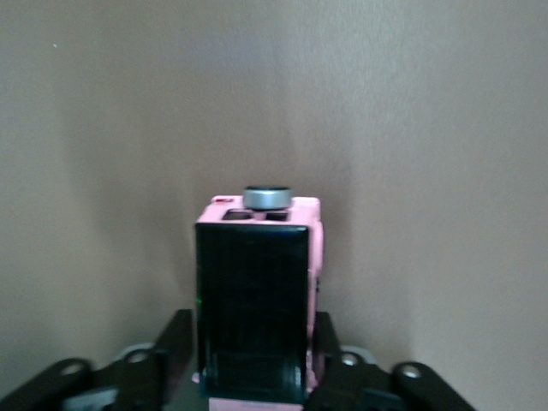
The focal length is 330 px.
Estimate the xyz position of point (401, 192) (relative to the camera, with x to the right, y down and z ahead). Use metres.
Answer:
(0.061, -0.007, 0.162)

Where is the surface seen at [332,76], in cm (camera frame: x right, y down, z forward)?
(2.7, -6.2, 15.6)

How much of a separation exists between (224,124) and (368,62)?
74 millimetres

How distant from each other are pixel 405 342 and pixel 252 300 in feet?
0.318

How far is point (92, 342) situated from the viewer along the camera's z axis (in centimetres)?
18.1

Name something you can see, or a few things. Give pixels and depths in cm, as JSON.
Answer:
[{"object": "pink jeep toy", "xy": [256, 300], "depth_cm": 12.4}]

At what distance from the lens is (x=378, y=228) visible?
16.5 centimetres

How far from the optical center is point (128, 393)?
0.303 feet

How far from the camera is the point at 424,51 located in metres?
0.153

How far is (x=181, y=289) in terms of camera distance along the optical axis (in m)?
0.174

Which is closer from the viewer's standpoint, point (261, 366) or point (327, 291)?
point (261, 366)

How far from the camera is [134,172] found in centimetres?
16.7

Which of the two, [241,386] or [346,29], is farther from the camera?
[346,29]

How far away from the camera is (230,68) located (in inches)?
6.22

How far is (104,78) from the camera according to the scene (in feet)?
0.531

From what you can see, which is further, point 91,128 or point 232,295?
point 91,128

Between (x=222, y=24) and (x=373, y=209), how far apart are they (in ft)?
0.376

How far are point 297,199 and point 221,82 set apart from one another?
0.221ft
